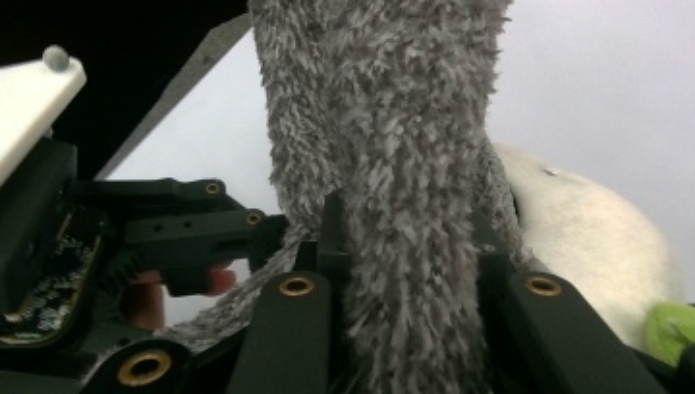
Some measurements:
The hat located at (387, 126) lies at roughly 2.9 inches from the camera.
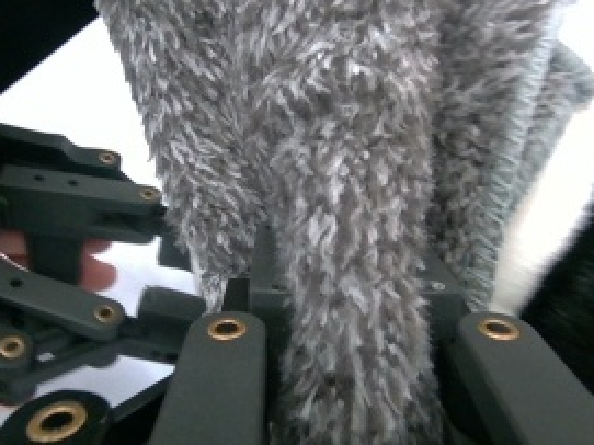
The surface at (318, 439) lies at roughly 2.8 inches from the camera.
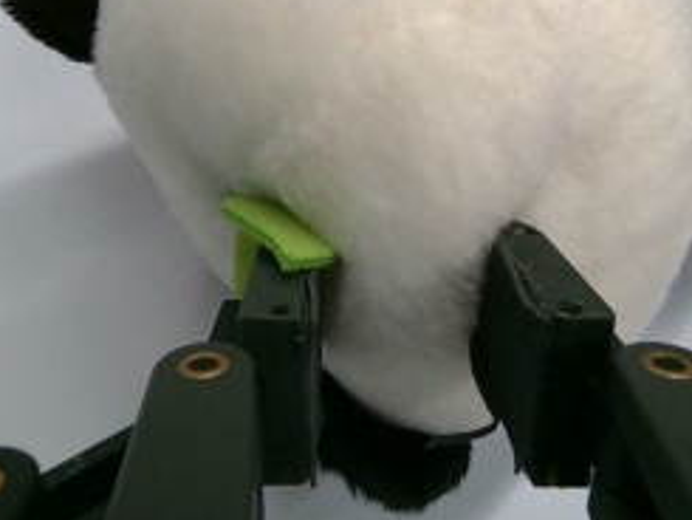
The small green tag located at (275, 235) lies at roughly 3.5 inches from the camera.
